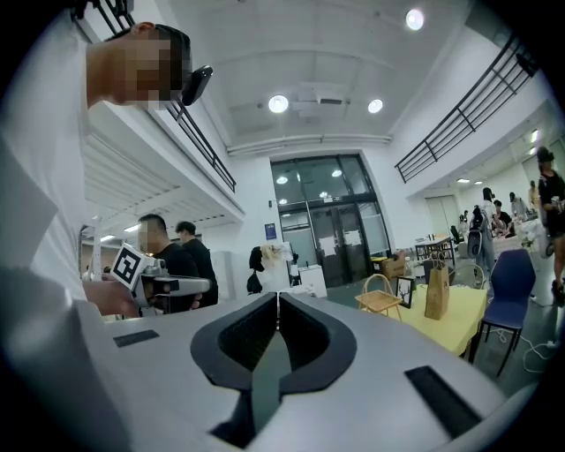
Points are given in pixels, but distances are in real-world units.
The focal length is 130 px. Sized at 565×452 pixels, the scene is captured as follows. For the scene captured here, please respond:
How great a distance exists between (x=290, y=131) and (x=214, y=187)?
359.7cm

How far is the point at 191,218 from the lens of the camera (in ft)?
11.46

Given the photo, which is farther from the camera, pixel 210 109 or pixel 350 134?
pixel 350 134

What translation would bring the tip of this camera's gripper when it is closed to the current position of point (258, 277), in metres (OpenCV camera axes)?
(-0.576, 1.313, 3.312)

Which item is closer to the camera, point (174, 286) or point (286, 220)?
point (174, 286)

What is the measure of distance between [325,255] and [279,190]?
2479mm

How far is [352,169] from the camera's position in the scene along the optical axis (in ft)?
14.70

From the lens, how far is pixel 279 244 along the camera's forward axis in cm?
338.9

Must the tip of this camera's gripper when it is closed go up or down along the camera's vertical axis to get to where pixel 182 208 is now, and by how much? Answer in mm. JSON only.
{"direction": "up", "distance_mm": 477}

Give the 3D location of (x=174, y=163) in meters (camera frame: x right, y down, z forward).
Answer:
(-1.211, -0.722, 1.214)

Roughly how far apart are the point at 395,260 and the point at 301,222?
9.435 feet

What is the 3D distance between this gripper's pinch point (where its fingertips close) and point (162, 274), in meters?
0.25

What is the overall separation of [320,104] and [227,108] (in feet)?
9.03

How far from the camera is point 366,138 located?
12.921 ft

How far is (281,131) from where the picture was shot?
3999 mm

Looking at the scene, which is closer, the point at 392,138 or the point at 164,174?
the point at 164,174

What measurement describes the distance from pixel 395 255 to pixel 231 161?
587.0 centimetres

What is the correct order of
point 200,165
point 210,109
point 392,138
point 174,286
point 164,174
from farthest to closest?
point 392,138 > point 210,109 > point 200,165 > point 164,174 > point 174,286

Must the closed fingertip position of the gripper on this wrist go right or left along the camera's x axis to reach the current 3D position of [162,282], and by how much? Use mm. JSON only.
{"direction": "left", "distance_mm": 199}

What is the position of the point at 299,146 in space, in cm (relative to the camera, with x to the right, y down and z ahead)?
(68.5, -278.1, 423.9)

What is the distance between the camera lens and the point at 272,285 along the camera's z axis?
3386mm

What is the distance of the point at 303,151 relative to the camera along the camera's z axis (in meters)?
4.19

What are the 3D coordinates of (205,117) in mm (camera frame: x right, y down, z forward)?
(-1818, -2648, 2465)

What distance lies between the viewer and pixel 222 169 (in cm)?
319.1

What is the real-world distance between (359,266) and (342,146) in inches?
163.89

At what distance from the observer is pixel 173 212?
283.0cm

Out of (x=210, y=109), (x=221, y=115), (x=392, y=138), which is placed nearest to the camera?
(x=210, y=109)
